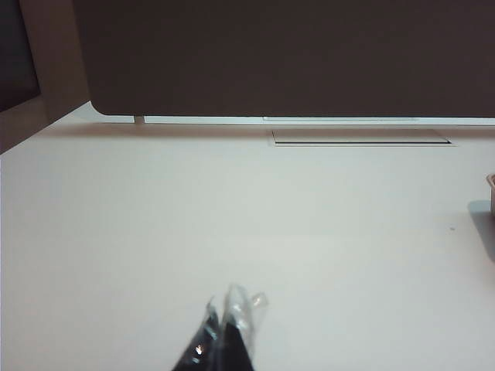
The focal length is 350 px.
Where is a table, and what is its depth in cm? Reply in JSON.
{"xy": [233, 201], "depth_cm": 50.2}
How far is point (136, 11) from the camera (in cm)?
70.6
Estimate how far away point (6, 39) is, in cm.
268.9
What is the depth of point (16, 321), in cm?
30.5
